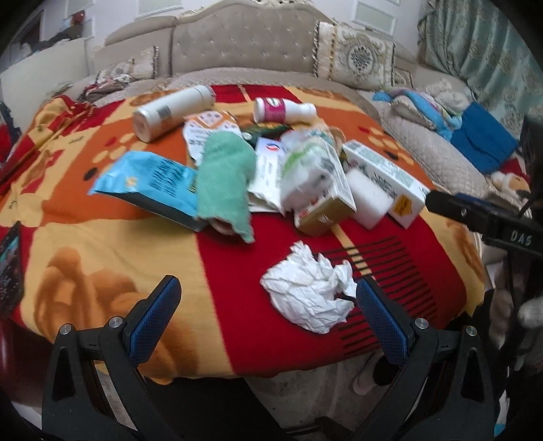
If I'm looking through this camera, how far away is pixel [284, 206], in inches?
Approximately 8 in.
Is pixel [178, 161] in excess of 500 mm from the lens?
No.
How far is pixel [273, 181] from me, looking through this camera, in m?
Approximately 0.21 m.
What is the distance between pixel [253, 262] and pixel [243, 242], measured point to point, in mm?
Approximately 22 mm.
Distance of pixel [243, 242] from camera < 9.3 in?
Yes.
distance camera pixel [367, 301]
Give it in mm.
Approximately 95 mm.
